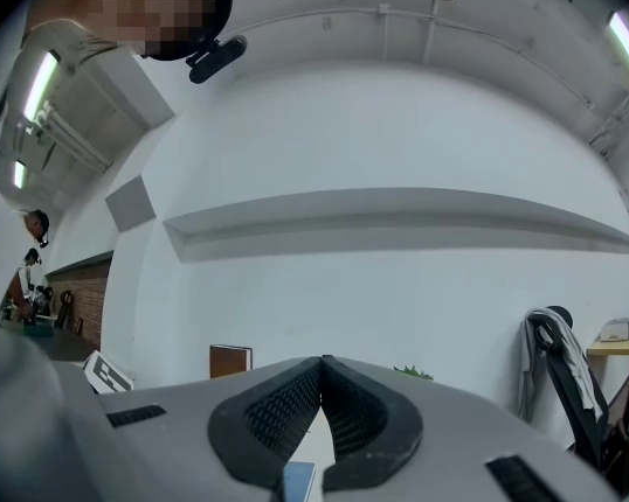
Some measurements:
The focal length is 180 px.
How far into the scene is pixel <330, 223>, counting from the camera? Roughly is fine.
About 67cm
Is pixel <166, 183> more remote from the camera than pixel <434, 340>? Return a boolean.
True
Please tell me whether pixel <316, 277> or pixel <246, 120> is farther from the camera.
Pixel <246, 120>
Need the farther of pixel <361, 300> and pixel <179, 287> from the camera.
Pixel <179, 287>
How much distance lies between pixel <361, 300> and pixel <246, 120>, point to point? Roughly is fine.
About 103cm
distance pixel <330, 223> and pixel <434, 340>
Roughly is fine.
About 56cm
